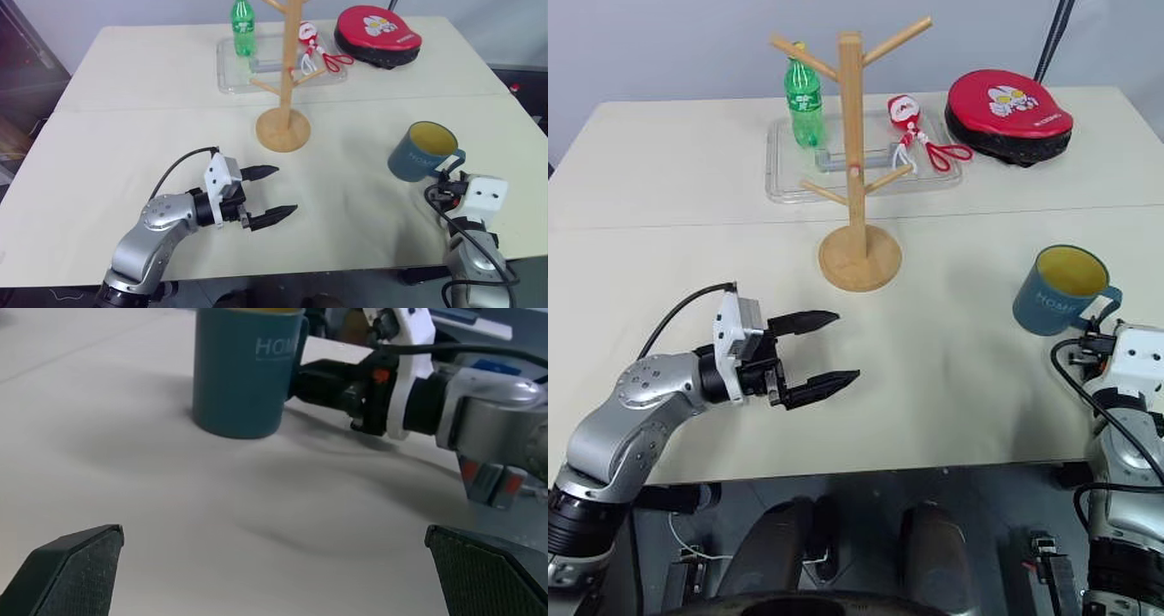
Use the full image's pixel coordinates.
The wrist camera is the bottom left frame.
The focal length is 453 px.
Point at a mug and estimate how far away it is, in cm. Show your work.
Location: (241, 367)
Edge pixels: (194, 360), (294, 370)
Apparent size = √((294 − 194)² + (370 − 360)²) = 100 px
Real size ≈ 7.6 cm
Depth = focal length × real size / apparent size = 453 × 7.6 / 100 = 34.4 cm
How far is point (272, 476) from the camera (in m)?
0.311
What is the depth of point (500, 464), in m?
0.321
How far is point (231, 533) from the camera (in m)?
0.251
